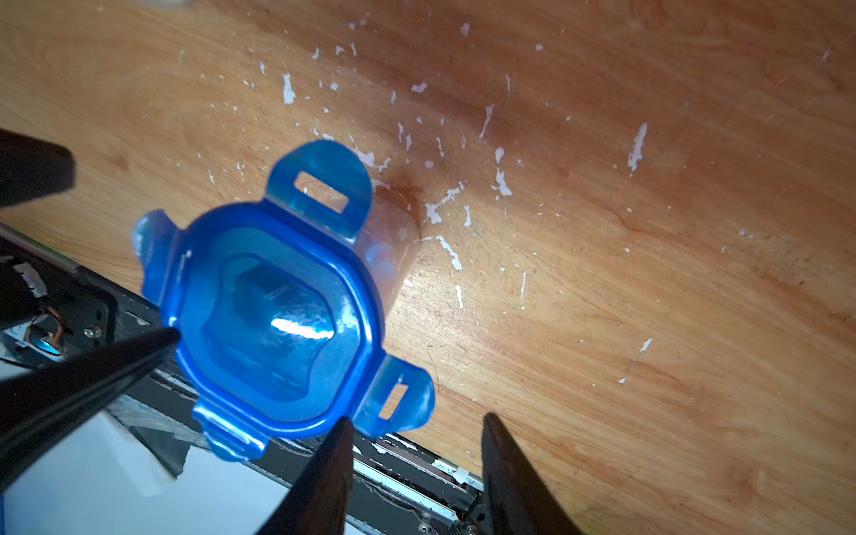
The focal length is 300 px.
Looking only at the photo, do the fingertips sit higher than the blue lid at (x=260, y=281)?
No.
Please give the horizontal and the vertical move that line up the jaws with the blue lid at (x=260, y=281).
0.05 m left and 0.04 m up.
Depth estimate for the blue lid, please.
0.10 m.
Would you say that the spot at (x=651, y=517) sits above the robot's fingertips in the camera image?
No.
